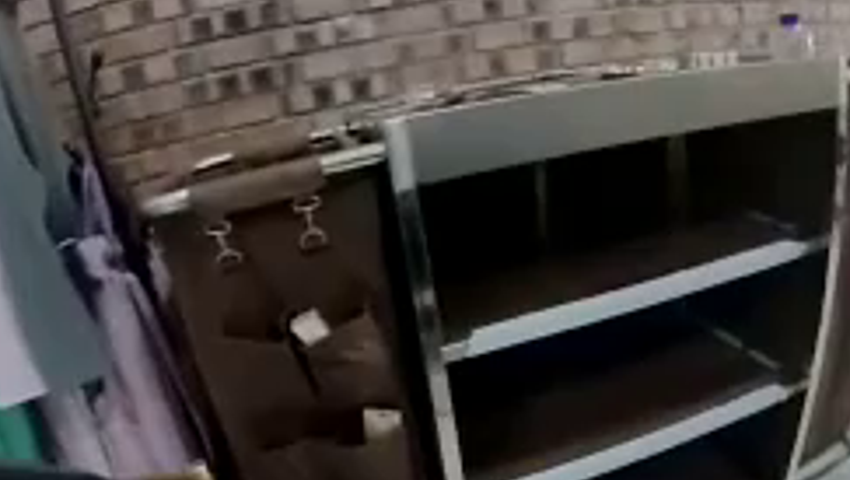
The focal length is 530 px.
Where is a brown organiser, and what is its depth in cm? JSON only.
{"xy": [264, 247], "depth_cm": 63.7}
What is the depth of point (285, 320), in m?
0.669
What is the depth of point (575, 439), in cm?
88.9
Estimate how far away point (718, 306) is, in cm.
112.1
